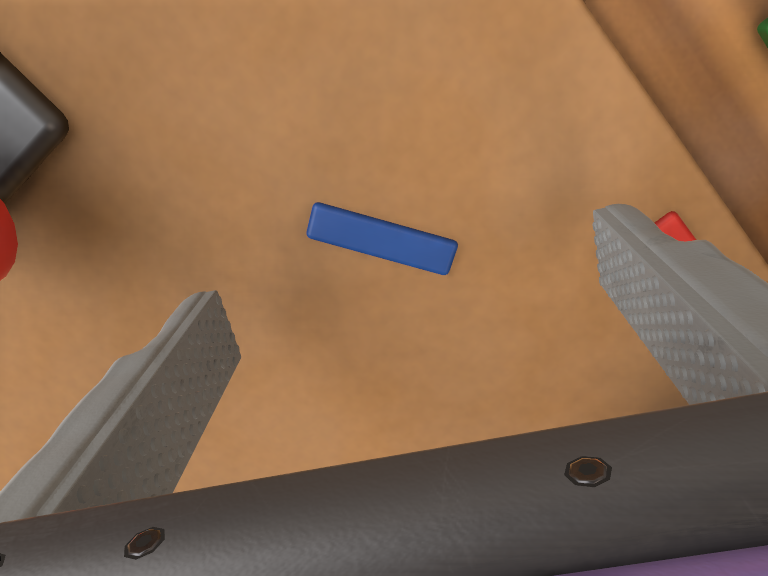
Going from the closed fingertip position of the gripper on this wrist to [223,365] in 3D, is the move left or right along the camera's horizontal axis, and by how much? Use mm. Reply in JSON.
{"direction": "left", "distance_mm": 53}

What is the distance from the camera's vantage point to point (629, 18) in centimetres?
18.5

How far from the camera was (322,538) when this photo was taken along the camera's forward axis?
0.07 m

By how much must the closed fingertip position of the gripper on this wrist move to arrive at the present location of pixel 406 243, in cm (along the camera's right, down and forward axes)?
(0.1, -1.5, 2.1)

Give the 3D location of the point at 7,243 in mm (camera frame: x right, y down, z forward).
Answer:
(-109, -13, 181)

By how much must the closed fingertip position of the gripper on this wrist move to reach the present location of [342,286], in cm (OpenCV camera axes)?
(-2.1, 0.0, 3.0)

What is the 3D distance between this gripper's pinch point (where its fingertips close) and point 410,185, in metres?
0.04

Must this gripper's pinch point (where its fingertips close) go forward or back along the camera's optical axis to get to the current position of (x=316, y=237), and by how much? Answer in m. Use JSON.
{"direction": "forward", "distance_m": 0.021}

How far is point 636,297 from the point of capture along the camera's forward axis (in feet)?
0.48

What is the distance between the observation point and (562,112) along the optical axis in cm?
19.0

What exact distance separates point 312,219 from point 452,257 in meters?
0.05

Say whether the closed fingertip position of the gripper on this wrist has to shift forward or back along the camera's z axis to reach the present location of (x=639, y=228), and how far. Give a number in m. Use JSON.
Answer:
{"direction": "back", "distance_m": 0.033}

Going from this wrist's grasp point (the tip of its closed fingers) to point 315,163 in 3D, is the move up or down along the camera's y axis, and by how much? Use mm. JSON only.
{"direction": "up", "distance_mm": 40}

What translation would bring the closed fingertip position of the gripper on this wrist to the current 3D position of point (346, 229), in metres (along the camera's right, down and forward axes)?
(-0.019, -0.019, 0.020)

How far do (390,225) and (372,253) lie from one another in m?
0.01

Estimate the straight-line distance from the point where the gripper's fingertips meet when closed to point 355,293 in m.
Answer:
0.04

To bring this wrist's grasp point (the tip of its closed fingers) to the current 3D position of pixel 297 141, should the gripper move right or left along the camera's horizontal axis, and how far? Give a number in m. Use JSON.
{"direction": "left", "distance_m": 0.034}

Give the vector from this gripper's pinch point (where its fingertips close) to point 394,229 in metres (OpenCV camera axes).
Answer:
(-0.003, -0.019, 0.019)

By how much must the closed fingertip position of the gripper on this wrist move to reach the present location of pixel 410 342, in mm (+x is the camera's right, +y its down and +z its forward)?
(3, 20, 37)

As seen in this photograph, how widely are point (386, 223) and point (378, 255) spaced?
1.1cm
